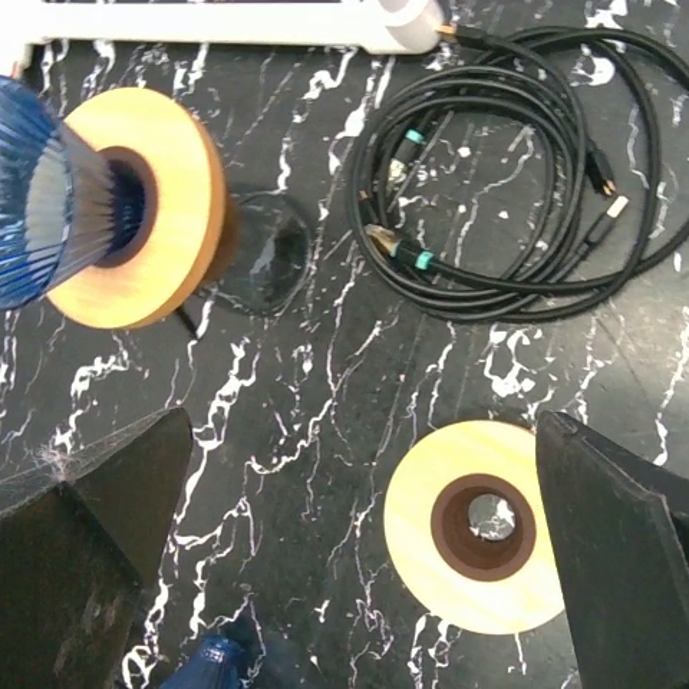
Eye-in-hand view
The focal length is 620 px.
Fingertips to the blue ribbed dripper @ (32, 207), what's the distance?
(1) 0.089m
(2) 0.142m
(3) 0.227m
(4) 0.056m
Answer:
(3) 0.227m
